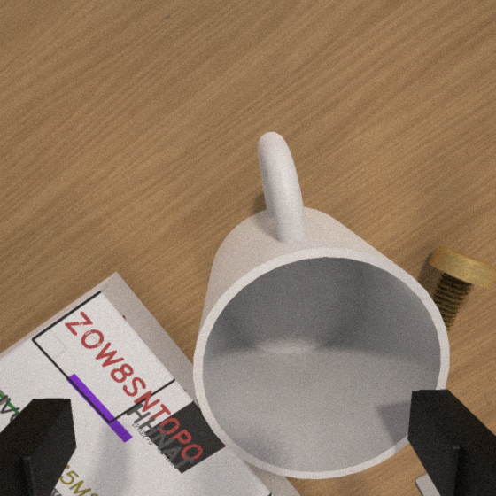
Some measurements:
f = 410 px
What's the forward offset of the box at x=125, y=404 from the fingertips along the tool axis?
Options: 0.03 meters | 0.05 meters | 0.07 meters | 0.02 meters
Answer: 0.07 meters
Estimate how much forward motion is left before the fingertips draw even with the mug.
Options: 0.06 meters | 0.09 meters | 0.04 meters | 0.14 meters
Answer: 0.09 meters
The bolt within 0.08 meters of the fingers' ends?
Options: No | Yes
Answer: No
